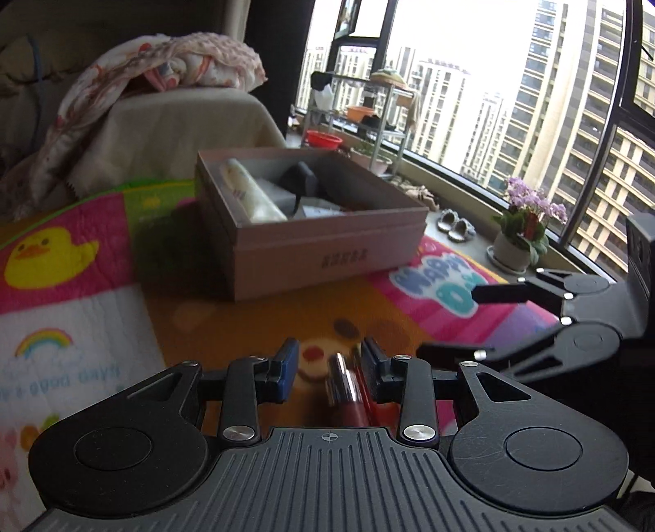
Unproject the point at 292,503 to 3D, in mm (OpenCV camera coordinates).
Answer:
(-6, 40, 41)

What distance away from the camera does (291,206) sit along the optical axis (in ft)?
1.14

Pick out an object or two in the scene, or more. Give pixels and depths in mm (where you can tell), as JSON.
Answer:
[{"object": "pink cardboard box", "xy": [328, 254], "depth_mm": 255}, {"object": "red lighter", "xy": [369, 403]}, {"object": "chrome band", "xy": [342, 383]}, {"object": "cream tube", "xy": [256, 192], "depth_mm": 302}, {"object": "potted flower", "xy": [526, 229], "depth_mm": 1410}]

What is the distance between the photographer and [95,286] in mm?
211

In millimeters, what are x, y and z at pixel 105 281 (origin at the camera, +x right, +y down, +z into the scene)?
(-197, 10, 219)

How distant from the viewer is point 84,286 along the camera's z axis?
0.21 metres

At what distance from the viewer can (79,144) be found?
0.32m

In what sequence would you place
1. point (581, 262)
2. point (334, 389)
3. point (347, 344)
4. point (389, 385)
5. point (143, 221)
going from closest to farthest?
point (389, 385)
point (334, 389)
point (347, 344)
point (143, 221)
point (581, 262)

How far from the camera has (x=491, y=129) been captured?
1.94m

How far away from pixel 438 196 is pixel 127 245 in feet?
7.03

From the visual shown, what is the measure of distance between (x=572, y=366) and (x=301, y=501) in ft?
0.45

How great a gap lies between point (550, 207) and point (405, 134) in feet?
4.05

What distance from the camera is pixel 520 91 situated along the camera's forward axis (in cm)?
168.2

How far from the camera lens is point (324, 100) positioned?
7.940 ft

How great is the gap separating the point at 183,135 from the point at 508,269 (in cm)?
168.1

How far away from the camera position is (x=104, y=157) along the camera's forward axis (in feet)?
1.04

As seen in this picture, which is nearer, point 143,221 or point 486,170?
point 143,221

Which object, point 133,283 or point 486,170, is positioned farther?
point 486,170
